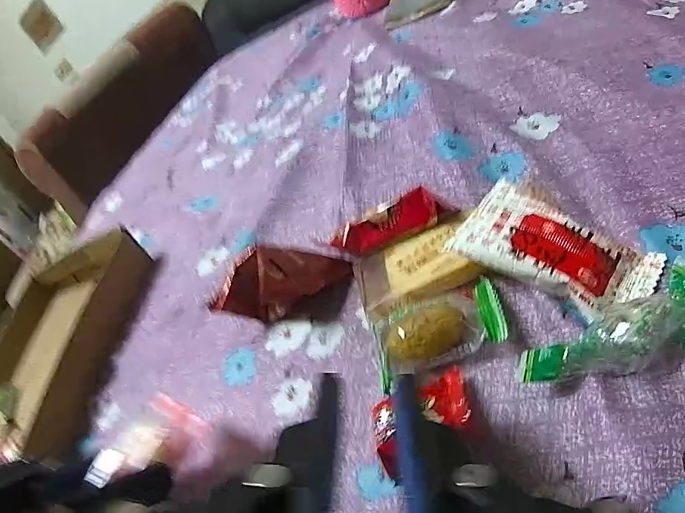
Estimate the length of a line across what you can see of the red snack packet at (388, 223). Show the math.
True size ≈ 4.9 cm
Endpoints: (340, 248), (438, 199)
Size in the image = √((438 - 340)² + (248 - 199)²) = 110 px
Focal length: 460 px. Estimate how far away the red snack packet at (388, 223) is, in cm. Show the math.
Distance = focal length · true size / size in the image = 460 · 4.9 / 110 = 20.5 cm
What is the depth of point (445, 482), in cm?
7.6
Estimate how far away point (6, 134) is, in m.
2.546
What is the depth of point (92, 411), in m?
0.257
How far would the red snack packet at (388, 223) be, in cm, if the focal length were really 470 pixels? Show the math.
Distance = focal length · true size / size in the image = 470 · 4.9 / 110 = 20.9 cm
